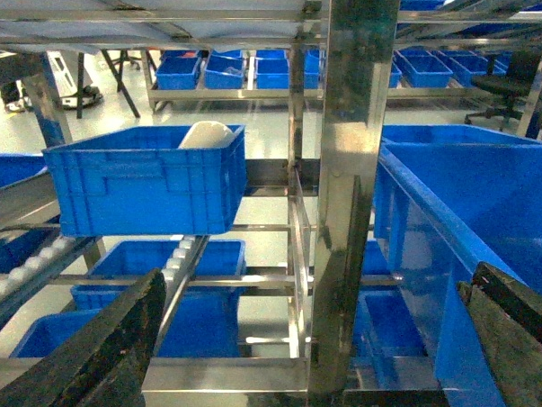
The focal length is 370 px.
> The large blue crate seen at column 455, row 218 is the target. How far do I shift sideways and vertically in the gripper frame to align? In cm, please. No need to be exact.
14 cm to the right, 11 cm down.
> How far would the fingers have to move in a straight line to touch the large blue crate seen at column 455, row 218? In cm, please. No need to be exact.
About 26 cm.
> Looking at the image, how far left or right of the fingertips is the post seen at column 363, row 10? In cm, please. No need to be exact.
3 cm to the right.
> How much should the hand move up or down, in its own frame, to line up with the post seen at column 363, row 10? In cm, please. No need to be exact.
6 cm up.
